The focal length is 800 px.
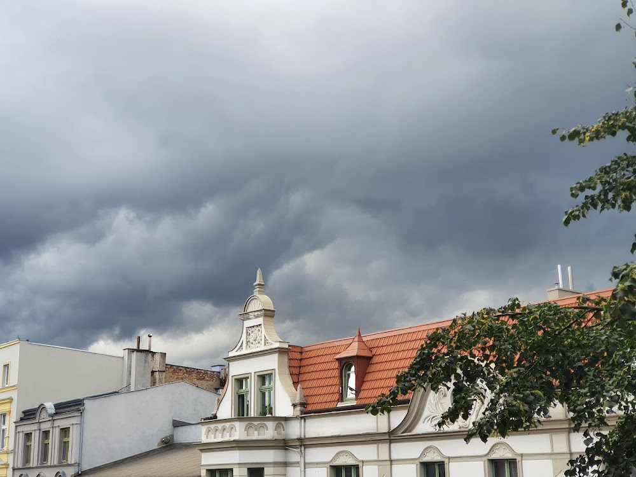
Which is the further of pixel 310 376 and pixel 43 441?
pixel 43 441

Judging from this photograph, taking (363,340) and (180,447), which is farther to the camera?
(180,447)

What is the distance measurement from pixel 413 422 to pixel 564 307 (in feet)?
41.7

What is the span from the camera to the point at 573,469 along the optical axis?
12367 mm

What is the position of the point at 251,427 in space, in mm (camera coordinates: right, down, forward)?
(-2377, 6743, 28688)

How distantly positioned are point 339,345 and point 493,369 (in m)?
17.2

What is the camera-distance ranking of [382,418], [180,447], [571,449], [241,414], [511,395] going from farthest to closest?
[180,447] > [241,414] > [382,418] > [571,449] > [511,395]

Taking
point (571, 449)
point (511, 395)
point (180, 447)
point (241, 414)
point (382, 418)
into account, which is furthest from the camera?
point (180, 447)

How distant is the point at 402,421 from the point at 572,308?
1343 centimetres

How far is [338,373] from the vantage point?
28.5 m

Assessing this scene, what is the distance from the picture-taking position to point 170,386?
4278 centimetres

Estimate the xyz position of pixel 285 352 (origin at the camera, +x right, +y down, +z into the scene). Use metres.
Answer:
(-1.20, 4.26, 29.92)

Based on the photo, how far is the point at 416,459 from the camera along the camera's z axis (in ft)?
81.5

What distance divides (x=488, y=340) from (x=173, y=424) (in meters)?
32.1

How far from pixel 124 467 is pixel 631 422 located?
1227 inches

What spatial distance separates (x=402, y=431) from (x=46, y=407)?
2451cm

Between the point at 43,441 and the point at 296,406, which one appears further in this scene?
the point at 43,441

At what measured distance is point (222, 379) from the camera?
166 feet

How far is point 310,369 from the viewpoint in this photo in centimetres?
3003

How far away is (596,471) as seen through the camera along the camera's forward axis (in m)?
12.3

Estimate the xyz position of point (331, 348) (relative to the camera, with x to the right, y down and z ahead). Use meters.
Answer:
(0.51, 4.12, 29.95)

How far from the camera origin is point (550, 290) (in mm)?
26172

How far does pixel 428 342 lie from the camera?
44.6 ft
